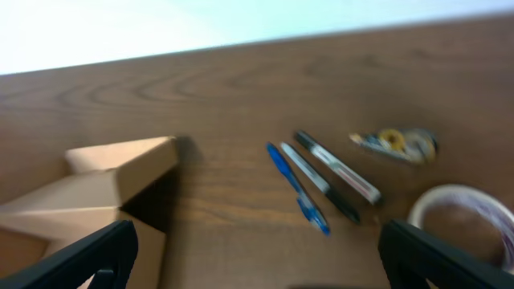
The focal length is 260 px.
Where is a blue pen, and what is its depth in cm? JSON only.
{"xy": [311, 213], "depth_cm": 30.1}
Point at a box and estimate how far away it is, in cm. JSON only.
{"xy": [70, 208], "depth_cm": 27.0}
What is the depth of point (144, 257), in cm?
29.0
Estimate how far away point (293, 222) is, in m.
0.308
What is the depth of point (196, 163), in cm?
38.6
